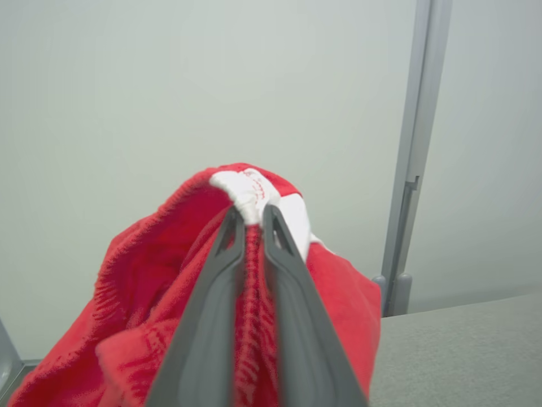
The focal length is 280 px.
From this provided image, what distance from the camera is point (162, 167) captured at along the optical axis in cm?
54.7

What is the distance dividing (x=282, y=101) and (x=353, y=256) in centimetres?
40.8

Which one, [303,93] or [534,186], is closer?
[303,93]

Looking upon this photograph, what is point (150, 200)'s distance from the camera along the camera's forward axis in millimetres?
569

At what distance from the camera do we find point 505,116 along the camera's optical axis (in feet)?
1.977

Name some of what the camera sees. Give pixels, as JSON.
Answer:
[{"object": "garment", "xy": [153, 294]}]

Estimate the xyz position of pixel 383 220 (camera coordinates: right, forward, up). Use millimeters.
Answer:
(270, 672, -38)

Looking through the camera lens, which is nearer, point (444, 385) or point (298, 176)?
point (444, 385)

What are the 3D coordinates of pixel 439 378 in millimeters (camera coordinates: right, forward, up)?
(203, 338, -210)

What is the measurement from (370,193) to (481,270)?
42.6cm

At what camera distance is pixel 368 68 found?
532mm

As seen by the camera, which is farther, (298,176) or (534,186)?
(534,186)

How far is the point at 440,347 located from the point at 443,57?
522mm

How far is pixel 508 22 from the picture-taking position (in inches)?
20.74

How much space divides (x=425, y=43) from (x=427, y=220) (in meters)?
0.394

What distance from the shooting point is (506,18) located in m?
0.524

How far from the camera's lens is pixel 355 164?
1.987 feet

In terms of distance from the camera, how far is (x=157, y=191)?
56.5 centimetres
